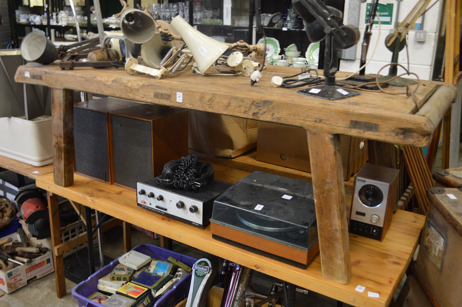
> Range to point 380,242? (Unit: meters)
Around 2.02 meters.
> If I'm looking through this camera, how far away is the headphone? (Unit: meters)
Around 2.18 meters.
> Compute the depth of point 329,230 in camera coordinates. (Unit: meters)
Around 1.75 meters.
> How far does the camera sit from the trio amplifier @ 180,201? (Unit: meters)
Around 2.11 meters.
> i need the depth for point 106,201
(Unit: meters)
Around 2.27 meters.
